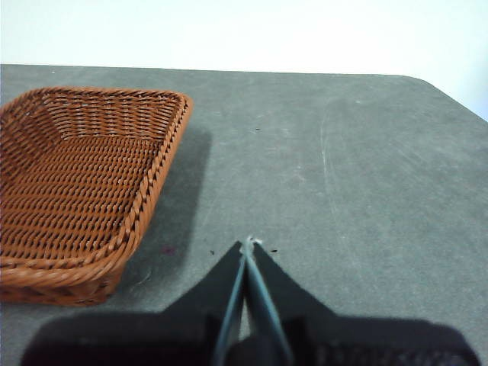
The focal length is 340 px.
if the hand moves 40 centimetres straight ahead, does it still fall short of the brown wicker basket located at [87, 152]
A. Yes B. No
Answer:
B
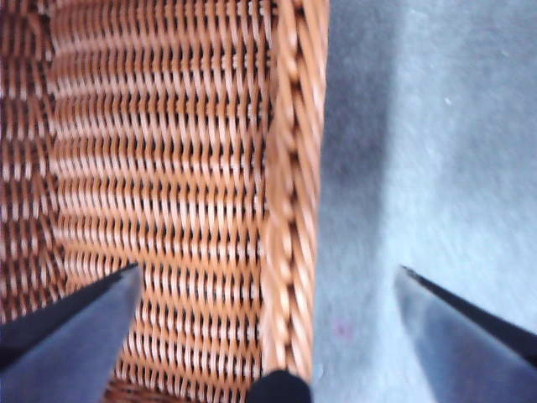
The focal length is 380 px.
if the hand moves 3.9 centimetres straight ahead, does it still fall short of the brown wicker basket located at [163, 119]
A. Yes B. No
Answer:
A
